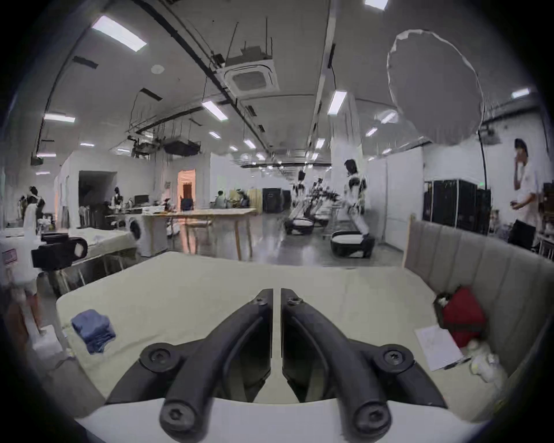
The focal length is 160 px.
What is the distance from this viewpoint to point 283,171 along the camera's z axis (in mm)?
8174

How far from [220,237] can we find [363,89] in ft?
22.662

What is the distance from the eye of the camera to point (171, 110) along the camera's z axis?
406.5 cm

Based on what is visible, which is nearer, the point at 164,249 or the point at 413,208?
the point at 413,208

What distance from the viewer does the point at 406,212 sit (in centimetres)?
222.3

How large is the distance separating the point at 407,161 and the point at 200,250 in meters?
4.031

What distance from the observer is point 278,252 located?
2812 millimetres

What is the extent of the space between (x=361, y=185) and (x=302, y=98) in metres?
5.319

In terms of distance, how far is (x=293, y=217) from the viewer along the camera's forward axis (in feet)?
12.990

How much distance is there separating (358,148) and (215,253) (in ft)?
12.128

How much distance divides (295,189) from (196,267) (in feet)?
10.392

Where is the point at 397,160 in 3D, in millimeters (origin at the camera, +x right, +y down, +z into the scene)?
(2196, -1122, 2340)

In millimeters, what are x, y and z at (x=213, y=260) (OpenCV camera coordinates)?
(-486, 299, 1181)

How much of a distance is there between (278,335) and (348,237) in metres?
2.192

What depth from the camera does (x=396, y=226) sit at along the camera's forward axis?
2.497 metres

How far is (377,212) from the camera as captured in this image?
3.154m

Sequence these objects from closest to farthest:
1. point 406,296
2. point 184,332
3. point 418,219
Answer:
point 184,332, point 406,296, point 418,219

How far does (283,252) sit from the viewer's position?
9.209 ft

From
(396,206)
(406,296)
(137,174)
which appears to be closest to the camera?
(406,296)

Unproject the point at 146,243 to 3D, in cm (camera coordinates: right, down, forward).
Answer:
(-219.2, 36.0, 216.9)

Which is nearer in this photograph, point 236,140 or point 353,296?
point 353,296

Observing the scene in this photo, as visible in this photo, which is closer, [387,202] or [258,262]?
[258,262]

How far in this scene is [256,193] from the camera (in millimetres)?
8067
